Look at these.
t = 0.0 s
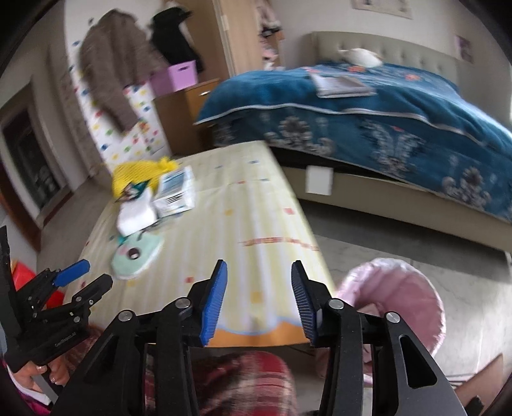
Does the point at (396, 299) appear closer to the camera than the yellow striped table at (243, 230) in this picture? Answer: no
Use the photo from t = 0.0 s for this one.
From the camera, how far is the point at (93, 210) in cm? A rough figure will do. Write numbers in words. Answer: one hundred twenty-nine centimetres
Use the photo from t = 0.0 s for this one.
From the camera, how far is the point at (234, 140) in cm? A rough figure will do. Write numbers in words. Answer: sixty-seven centimetres
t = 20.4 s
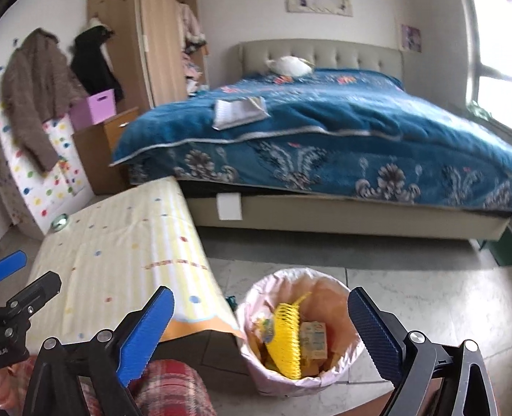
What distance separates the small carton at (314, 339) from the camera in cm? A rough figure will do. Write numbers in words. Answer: forty-seven centimetres
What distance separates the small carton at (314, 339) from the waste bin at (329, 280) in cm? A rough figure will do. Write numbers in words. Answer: seventeen centimetres
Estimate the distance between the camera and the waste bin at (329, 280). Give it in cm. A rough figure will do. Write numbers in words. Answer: forty-five centimetres
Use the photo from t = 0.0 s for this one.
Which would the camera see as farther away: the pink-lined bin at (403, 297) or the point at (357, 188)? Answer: the point at (357, 188)
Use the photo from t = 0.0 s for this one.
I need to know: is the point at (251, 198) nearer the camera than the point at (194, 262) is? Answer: no
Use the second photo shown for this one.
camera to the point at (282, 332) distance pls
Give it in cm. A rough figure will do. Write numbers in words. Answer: thirty-seven centimetres
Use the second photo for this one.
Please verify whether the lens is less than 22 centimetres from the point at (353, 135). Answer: no
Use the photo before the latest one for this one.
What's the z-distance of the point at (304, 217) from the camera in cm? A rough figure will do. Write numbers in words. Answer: eighty-four centimetres
